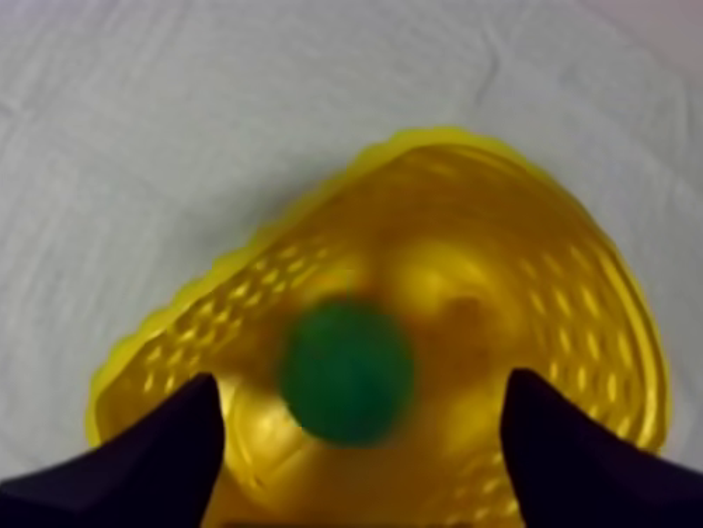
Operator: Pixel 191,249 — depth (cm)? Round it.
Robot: 27 cm
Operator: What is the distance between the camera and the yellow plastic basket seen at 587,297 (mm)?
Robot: 224 mm
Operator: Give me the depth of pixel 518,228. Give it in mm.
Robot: 234 mm
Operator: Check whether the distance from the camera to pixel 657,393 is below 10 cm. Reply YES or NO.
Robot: NO
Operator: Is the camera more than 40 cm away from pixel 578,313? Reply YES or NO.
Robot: NO
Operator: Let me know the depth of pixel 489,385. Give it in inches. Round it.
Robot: 11 in
